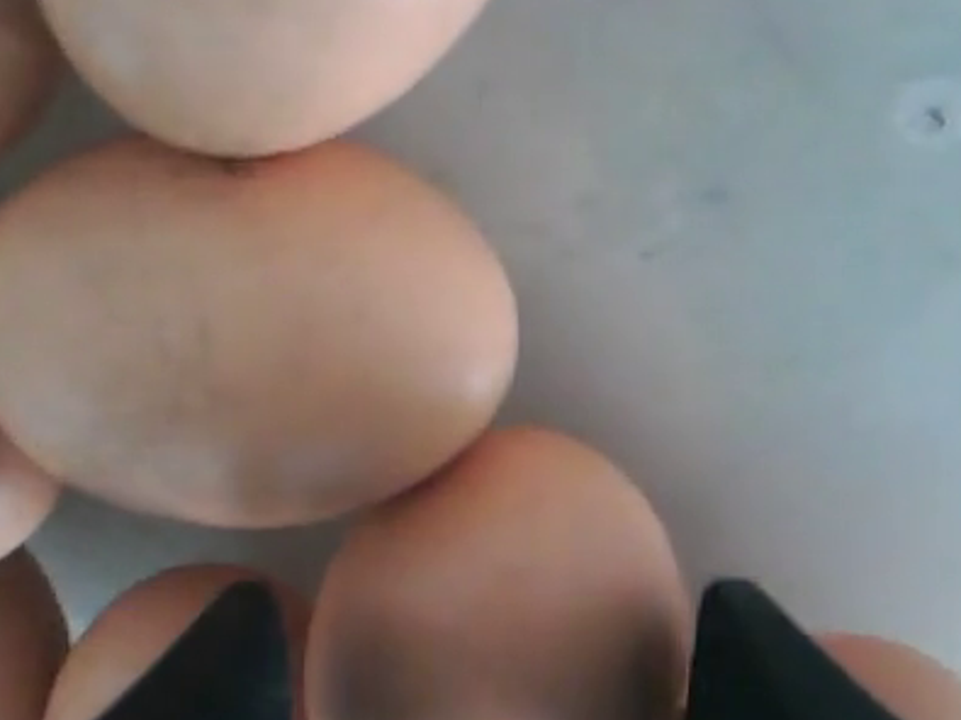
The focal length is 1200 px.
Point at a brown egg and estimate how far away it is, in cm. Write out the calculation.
Location: (251, 341)
Edge pixels: (233, 524), (242, 164)
Size in pixels = √((242 − 233)² + (524 − 164)²) = 360 px
Physical size ≈ 3.4 cm
Depth = focal length × physical size ÷ size in pixels = 1200 × 3.4 ÷ 360 = 11.3 cm
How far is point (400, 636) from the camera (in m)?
0.117
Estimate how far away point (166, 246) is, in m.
0.105
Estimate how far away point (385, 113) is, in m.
0.140
